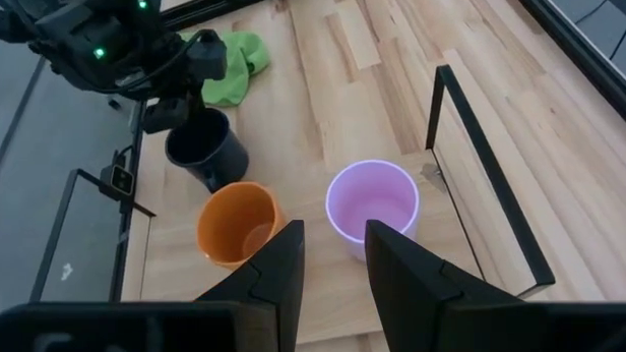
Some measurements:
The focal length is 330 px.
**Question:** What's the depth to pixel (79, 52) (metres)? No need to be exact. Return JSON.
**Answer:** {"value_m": 0.32}

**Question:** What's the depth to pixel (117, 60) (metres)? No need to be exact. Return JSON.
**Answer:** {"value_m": 0.35}

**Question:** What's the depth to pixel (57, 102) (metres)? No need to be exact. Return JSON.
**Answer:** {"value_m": 2.26}

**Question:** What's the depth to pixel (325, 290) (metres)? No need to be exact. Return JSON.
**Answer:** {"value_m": 0.37}

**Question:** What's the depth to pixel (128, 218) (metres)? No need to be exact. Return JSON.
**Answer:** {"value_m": 0.54}

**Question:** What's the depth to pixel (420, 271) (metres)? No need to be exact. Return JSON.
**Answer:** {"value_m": 0.07}

